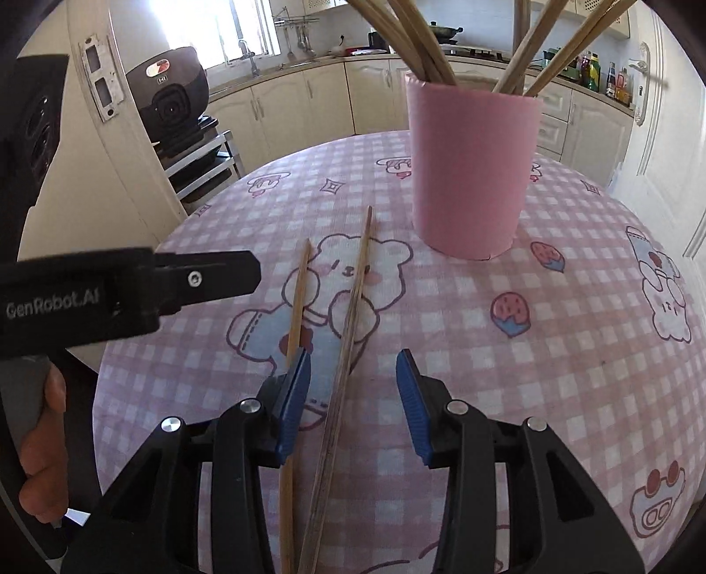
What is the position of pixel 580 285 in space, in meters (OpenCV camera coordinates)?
(0.156, -0.001, 0.138)

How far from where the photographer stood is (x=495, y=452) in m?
0.061

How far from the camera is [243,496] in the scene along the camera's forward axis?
0.042 meters

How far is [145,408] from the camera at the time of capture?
12.5 cm

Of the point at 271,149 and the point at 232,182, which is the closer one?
the point at 232,182

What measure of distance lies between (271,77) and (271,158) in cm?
55.1

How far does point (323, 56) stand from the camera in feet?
6.136

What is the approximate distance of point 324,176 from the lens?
0.872ft

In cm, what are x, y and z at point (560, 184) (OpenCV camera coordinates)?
(22.7, -11.1, 21.6)

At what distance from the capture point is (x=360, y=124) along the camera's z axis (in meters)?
1.943

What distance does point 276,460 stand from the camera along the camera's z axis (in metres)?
0.058

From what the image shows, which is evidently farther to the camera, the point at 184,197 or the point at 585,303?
the point at 184,197

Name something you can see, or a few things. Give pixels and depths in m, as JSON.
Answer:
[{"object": "cup", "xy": [468, 177], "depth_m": 0.126}, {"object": "longer-looking chopstick", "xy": [356, 287], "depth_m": 0.162}]

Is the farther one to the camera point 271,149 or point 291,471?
point 271,149

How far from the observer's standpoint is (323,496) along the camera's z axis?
9.2 centimetres

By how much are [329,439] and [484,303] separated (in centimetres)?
11.1

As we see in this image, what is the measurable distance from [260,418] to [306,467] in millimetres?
55
